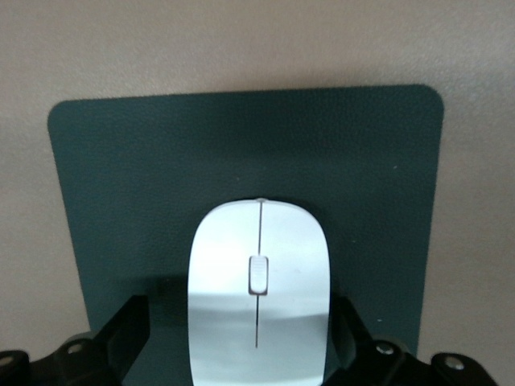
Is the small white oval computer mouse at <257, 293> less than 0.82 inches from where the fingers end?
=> no
